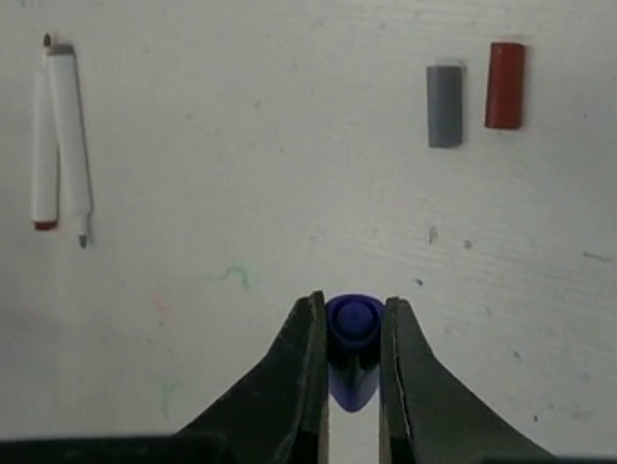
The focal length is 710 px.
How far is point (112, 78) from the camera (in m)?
0.372
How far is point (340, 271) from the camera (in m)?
0.303
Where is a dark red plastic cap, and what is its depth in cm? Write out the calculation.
Position in the image: (506, 83)
Edges: (503, 129), (508, 42)
Span in the image = sqrt((508 - 503)^2 + (129 - 42)^2) = 87 px
True span ≈ 3.0 cm
Distance from the camera = focal length * true span / span in the image = 710 * 3.0 / 87 = 24.5 cm
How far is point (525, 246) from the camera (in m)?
0.256
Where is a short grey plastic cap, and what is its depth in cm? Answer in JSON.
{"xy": [444, 105], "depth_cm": 26.0}
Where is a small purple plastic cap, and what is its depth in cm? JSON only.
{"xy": [350, 329], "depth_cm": 13.3}
